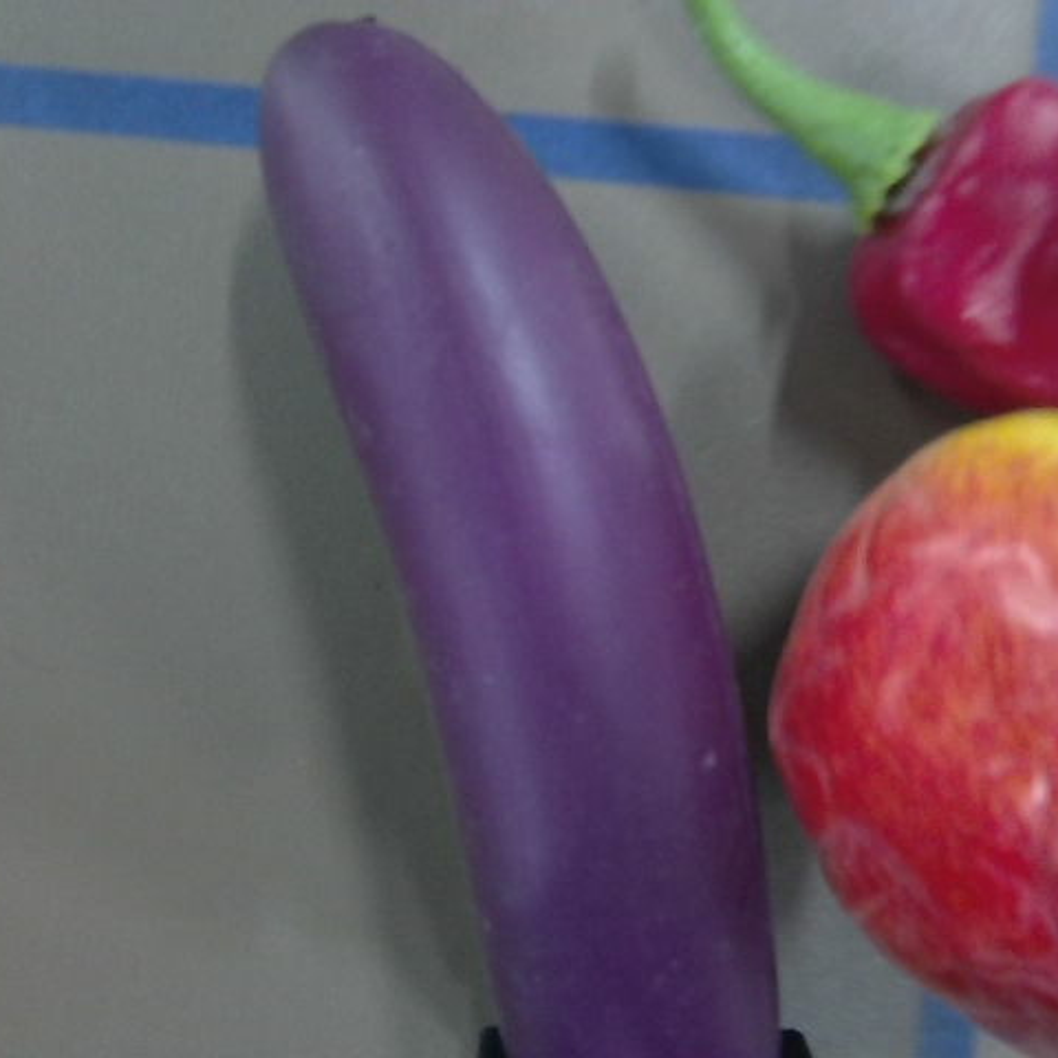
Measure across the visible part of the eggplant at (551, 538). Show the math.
Physical size ≈ 3.6 cm
Edge pixels: (402, 580), (688, 500)
Size in pixels = sqrt((688 - 402)^2 + (580 - 500)^2) = 297 px
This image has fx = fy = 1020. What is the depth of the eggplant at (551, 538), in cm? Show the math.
Distance from the camera = focal length * physical size / size in pixels = 1020 * 3.6 / 297 = 12.4 cm
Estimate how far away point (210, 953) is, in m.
0.17
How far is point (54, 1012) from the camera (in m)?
0.17
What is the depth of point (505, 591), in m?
0.11
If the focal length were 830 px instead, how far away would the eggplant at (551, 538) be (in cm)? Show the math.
Distance from the camera = focal length * physical size / size in pixels = 830 * 3.6 / 297 = 10.1 cm
